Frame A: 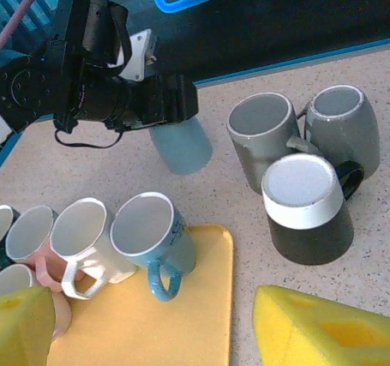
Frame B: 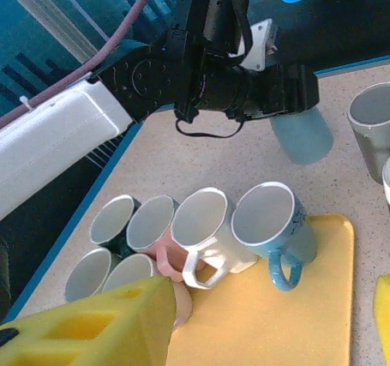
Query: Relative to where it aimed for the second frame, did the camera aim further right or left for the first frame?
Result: Right.
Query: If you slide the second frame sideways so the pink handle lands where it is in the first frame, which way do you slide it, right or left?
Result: Left.
